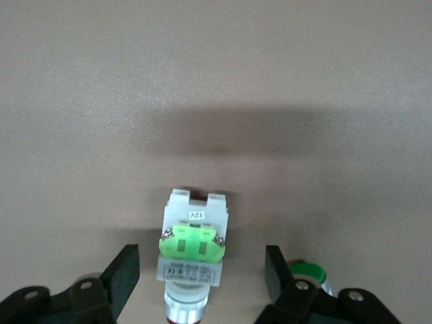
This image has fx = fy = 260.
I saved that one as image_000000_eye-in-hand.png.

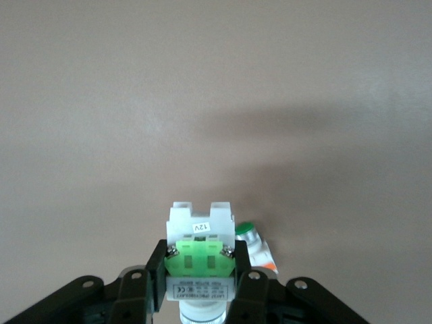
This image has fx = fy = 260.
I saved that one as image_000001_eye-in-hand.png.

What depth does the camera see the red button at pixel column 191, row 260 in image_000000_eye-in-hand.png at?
Approx. 0.148 m
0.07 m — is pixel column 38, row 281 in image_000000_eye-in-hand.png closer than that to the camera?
No
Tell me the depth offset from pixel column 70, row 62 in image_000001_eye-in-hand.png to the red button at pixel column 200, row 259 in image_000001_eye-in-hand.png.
Approx. -0.144 m
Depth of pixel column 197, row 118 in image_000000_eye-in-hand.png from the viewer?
Approx. 0.163 m
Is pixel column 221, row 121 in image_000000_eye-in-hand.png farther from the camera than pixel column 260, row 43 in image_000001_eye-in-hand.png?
No
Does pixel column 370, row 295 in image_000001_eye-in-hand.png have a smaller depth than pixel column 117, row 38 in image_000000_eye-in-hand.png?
No
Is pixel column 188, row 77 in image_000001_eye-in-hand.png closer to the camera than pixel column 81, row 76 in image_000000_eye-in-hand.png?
No
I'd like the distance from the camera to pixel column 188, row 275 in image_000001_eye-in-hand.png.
Approx. 0.139 m
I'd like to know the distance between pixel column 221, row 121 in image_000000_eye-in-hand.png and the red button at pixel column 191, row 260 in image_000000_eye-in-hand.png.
Approx. 0.084 m
